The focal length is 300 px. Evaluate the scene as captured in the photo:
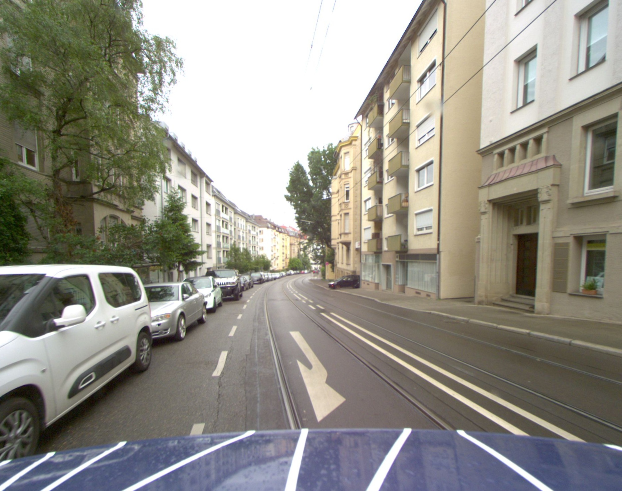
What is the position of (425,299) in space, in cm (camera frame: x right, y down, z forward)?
(642, 308, 1696)

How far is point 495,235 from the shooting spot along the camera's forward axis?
1233 cm

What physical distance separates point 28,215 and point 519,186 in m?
18.8

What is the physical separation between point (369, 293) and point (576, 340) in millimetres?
15558

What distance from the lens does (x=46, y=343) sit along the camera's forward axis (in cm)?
273

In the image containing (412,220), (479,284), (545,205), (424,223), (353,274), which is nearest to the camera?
(545,205)

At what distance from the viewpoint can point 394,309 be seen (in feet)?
44.3

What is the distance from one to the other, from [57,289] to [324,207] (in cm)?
4697

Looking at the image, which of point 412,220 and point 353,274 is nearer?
point 412,220

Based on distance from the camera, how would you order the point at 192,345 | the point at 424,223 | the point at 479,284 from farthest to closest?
1. the point at 424,223
2. the point at 479,284
3. the point at 192,345

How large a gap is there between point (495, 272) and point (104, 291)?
515 inches

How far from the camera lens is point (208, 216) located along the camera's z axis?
135 feet

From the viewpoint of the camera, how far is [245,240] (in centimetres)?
7634

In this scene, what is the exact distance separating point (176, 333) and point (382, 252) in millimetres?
20037

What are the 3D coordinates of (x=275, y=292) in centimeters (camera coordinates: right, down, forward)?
(-303, 401, 2534)

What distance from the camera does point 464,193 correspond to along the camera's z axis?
1619 centimetres

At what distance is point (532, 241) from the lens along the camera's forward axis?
11.7 m

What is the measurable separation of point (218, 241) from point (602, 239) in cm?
5027

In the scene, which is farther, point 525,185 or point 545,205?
point 525,185

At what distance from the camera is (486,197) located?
40.9 feet

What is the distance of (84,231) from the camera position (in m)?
14.7

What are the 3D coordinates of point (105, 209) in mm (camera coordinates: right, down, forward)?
(-10775, -1817, 15954)

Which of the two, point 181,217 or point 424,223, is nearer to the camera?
point 424,223
